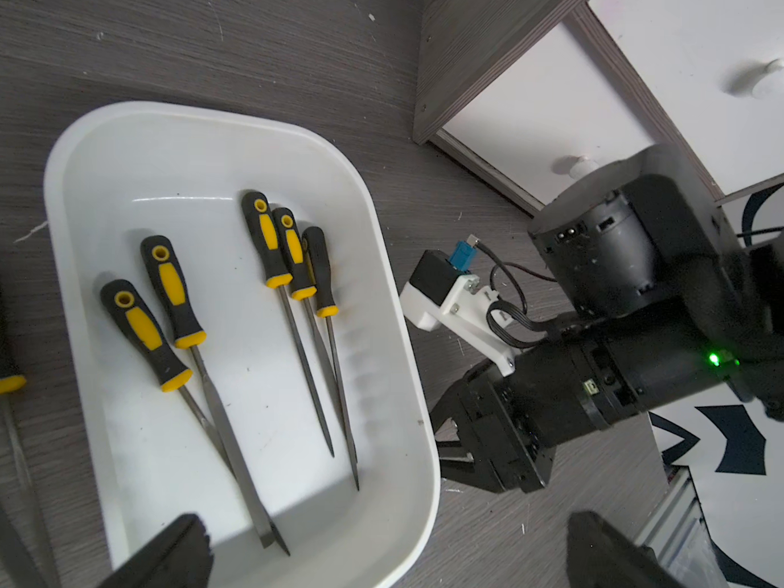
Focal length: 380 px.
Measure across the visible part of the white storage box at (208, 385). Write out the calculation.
Actual span ≈ 16.1 cm
Opposite edges: (83, 410), (409, 347)
Span in pixels = √((409 - 83)² + (410 - 347)²) = 332 px
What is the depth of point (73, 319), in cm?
14.3
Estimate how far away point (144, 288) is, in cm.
21.5
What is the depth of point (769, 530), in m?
0.576
